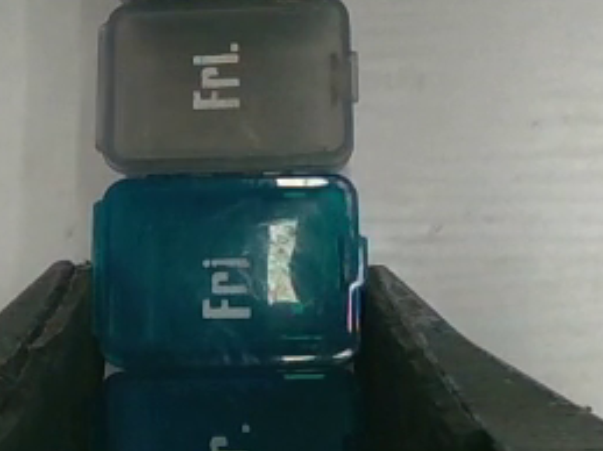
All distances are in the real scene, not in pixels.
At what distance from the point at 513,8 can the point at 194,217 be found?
7.2 cm

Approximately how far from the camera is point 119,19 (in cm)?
14.1

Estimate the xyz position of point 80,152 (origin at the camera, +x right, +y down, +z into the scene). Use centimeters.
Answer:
(-4.0, -1.3, 16.2)

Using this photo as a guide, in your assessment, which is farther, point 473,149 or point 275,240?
point 473,149

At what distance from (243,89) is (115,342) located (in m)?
0.042

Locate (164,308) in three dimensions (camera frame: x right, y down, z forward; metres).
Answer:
(-0.020, 0.012, 0.132)

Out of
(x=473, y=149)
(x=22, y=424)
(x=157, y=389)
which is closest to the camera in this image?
(x=22, y=424)

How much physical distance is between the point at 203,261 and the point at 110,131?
0.99 inches

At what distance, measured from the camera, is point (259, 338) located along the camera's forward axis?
131 millimetres

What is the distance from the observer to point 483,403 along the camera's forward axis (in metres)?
0.091

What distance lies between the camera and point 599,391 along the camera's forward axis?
0.502ft

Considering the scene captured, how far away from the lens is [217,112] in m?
0.137

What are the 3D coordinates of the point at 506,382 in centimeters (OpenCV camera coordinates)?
(2.1, 1.6, 9.8)

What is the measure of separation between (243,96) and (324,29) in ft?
0.054

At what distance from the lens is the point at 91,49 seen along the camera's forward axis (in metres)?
0.165

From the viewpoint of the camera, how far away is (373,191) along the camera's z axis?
159mm

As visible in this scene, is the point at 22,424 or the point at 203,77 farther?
the point at 203,77

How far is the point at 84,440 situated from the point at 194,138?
0.152ft

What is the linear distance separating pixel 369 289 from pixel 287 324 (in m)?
0.013

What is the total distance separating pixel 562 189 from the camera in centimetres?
15.8

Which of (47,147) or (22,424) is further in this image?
(47,147)

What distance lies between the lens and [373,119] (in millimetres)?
161

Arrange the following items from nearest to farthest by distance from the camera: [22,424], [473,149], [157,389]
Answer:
[22,424] → [157,389] → [473,149]
